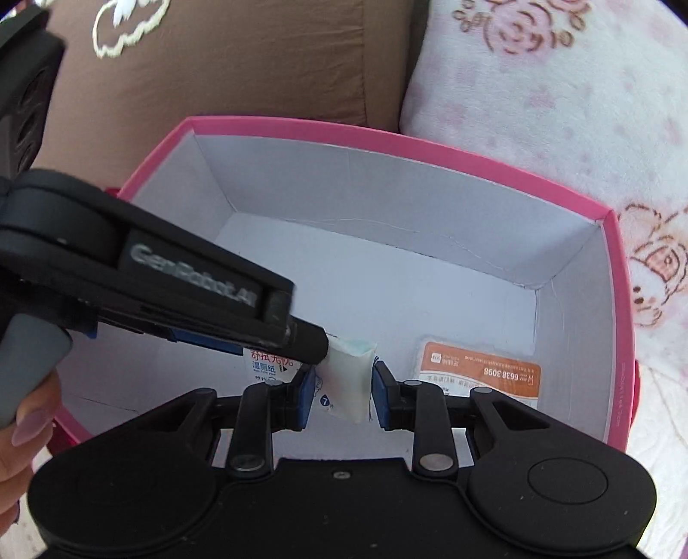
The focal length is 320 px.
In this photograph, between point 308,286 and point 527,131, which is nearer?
point 527,131

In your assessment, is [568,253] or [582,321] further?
[568,253]

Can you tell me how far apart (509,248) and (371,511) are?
200 mm

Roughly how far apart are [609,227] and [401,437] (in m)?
0.182

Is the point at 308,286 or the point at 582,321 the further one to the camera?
the point at 308,286

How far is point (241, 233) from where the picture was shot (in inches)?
10.63

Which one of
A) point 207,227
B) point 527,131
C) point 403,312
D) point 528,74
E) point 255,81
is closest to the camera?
point 528,74

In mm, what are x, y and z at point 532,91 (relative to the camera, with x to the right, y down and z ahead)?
(99, -106, 117)

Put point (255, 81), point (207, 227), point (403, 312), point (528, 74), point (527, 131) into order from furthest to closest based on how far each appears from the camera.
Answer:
point (207, 227) > point (403, 312) > point (255, 81) > point (527, 131) > point (528, 74)

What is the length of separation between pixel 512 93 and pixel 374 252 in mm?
158

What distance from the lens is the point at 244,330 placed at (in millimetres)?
78

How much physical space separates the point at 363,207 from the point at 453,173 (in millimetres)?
74

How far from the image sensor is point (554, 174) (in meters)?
0.143

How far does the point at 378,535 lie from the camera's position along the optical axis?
40 millimetres

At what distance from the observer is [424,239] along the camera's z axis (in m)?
0.228

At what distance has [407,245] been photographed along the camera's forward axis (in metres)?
0.242

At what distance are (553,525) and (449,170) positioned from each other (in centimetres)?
16.9

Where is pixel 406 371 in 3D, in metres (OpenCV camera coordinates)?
(0.045, 0.050, 0.209)

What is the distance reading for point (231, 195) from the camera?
0.846 ft

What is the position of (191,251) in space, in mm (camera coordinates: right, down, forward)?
(-33, -10, 65)

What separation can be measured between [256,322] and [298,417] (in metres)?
0.035

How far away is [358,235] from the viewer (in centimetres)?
25.3

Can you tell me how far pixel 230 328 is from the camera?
76mm
